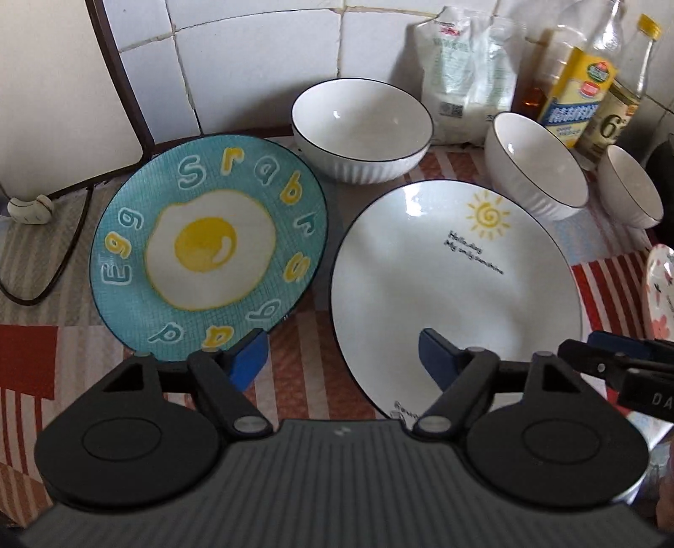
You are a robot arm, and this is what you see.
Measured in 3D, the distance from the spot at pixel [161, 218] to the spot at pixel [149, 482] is 250 mm.
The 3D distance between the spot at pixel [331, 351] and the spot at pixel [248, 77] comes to 255 mm.
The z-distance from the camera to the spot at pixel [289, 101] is 291 mm.
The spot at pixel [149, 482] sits 38 mm from the camera.
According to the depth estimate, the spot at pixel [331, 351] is 210 mm from the camera.
